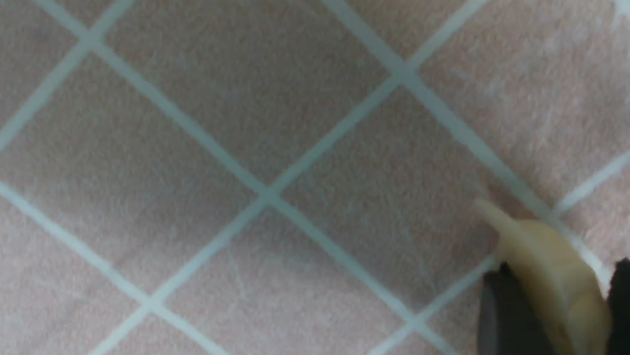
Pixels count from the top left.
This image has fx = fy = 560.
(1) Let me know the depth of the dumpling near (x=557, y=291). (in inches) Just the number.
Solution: 4.0
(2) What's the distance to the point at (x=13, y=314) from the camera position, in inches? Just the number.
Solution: 5.5
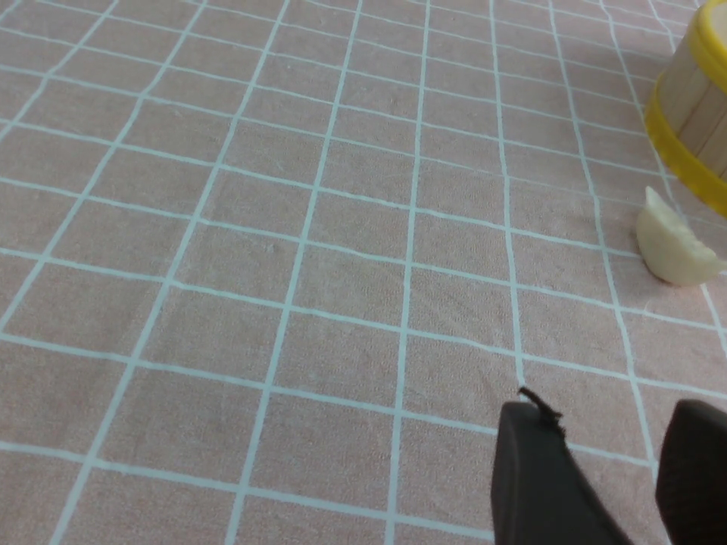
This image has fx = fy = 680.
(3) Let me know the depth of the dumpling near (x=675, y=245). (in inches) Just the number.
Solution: 13.1
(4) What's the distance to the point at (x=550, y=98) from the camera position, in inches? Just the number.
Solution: 17.7
